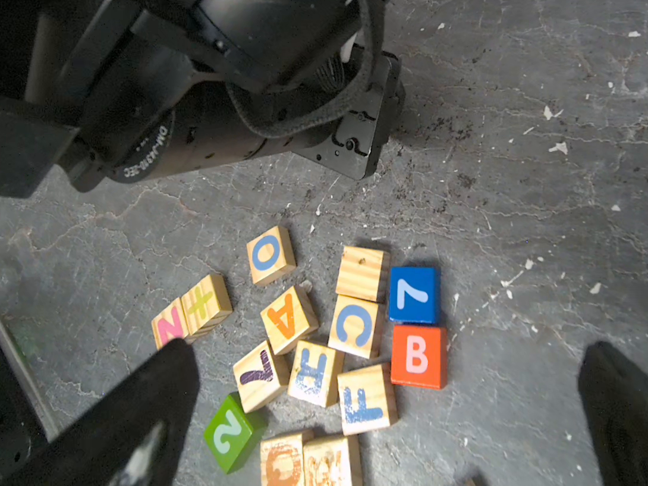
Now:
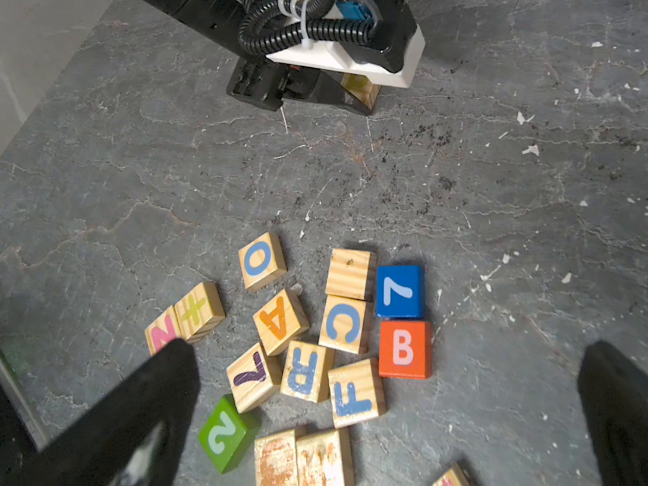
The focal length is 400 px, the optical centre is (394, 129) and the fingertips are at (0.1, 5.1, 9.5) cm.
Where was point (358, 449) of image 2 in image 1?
[368, 457]
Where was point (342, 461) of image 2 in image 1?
[350, 469]
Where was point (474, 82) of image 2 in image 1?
[498, 72]
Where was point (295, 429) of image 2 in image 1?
[303, 432]
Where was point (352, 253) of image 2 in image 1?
[364, 251]
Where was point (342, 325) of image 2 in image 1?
[353, 327]
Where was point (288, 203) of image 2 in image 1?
[298, 196]
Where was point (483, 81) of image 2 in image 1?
[507, 72]
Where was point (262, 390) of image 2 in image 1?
[269, 390]
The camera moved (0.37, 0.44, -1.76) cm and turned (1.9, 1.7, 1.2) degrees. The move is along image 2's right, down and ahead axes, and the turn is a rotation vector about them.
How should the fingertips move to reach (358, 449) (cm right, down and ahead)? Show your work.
Same point in image 1: (368, 457)
Lens distortion: small
With the camera's turn undone = (368, 457) rotated by (-1.9, -1.7, -1.2) degrees = (362, 481)
Parallax in y = 481 - 449 = 32 px
Pixels from centre = 481 - 129 = 352 px
Depth = (focal length · move down - pixels from centre · move ahead) / parallax = (400 · 0.44 - 352 · (-1.76)) / 32 = (176 - (-619.52)) / 32 = 795.52 / 32 = 24.9 cm
Right of the camera ≈ -2.2 cm
Down from the camera ≈ 18.6 cm
From the fingertips = (right, down, depth) - fingertips = (-2.2, 18.6, 24.9) - (0.1, 5.1, 9.5) = (-2.3, 13.5, 15.4) cm
Between the fingers? no
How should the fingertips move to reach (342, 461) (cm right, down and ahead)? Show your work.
Same point in image 1: (350, 469)
Lens distortion: small
With the camera's turn undone = (350, 469) rotated by (-1.9, -1.7, -1.2) degrees = (344, 495)
Parallax in y = 495 - 461 = 34 px
Pixels from centre = 495 - 129 = 366 px
Depth = (focal length · move down - pixels from centre · move ahead) / parallax = (400 · 0.44 - 366 · (-1.76)) / 34 = (176 - (-644.16)) / 34 = 820.16 / 34 = 24.1 cm
Right of the camera ≈ -3.1 cm
Down from the camera ≈ 18.7 cm
From the fingertips = (right, down, depth) - fingertips = (-3.1, 18.7, 24.1) - (0.1, 5.1, 9.5) = (-3.2, 13.6, 14.6) cm
Between the fingers? no
